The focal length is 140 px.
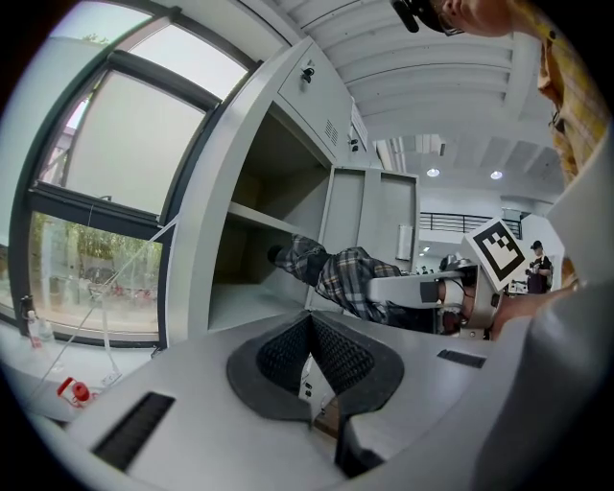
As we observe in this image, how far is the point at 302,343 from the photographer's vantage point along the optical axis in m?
0.093

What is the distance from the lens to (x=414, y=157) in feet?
13.734

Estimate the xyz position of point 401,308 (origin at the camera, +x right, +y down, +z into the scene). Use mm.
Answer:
(95, 65, 124)

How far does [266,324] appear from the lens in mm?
83

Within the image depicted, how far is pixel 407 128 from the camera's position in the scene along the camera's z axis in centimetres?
123.8

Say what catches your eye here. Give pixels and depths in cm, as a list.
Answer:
- umbrella (338, 279): 16.2 cm

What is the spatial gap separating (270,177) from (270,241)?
0.955 feet

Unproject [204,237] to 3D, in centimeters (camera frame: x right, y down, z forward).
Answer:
(-13.5, -0.9, 16.7)

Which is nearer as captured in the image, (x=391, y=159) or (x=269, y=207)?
(x=269, y=207)

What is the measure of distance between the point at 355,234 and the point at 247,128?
330 mm

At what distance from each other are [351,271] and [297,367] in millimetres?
108

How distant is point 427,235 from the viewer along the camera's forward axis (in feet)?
16.530

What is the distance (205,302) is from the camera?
17.2 cm

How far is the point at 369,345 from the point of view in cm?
6.2

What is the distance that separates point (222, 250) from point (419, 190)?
28.91 inches

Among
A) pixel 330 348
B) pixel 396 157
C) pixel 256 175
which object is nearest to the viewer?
pixel 330 348

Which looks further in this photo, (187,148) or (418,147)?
(418,147)

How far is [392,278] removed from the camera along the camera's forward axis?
13.6cm
